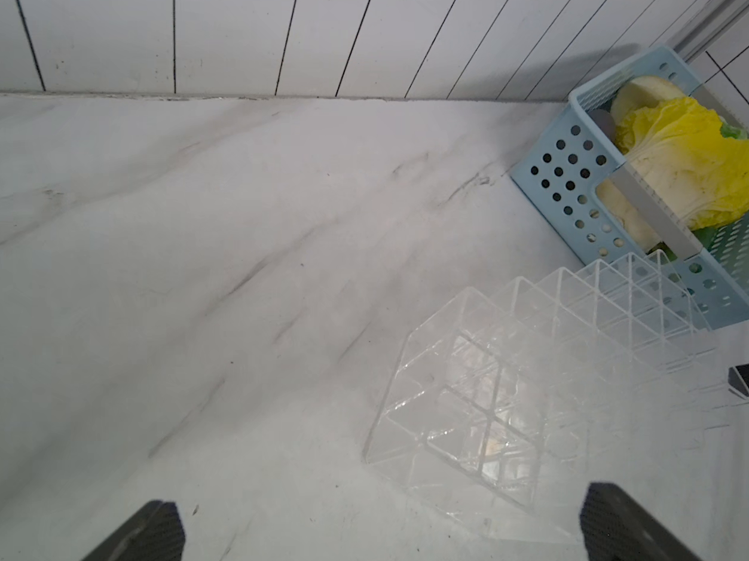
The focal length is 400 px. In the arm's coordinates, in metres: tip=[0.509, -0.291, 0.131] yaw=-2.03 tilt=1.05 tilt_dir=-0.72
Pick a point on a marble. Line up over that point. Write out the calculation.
Marble: at (97, 304)
Going straight down, the gripper lands at: (263, 523)
Offset right in the image ≈ -0.090 m
Offset up in the image ≈ 0.085 m
Image right, in the arm's axes = (cos(yaw), sin(yaw)) = (cos(-2.03), sin(-2.03)) = (-0.443, -0.896)
Image up, in the arm's axes = (-sin(yaw), cos(yaw)) = (0.896, -0.443)
Move = offset right × image right + offset up × image up = -0.090 × (-0.443, -0.896) + 0.085 × (0.896, -0.443) = (0.116, 0.043) m
Goal = tip + move = (0.509, -0.291) + (0.116, 0.043) = (0.625, -0.248) m
Length of the move = √(0.116² + 0.043²) = 0.124 m
Lined up before moving (within 0.02 m)? 0.124 ≥ 0.02, so no
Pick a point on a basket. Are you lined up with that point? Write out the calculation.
Basket: at (595, 234)
Going straight down, the gripper lands at: (263, 523)
Offset right in the image ≈ 0.244 m
Offset up in the image ≈ 0.195 m
Image right, in the arm's axes = (cos(yaw), sin(yaw)) = (cos(-2.03), sin(-2.03)) = (-0.443, -0.896)
Image up, in the arm's axes = (-sin(yaw), cos(yaw)) = (0.896, -0.443)
Move = offset right × image right + offset up × image up = 0.244 × (-0.443, -0.896) + 0.195 × (0.896, -0.443) = (0.067, -0.305) m
Goal = tip + move = (0.509, -0.291) + (0.067, -0.305) = (0.576, -0.596) m
Length of the move = √(0.067² + (-0.305)²) = 0.312 m
Lined up (within 0.02 m)? 0.312 ≥ 0.02, so no
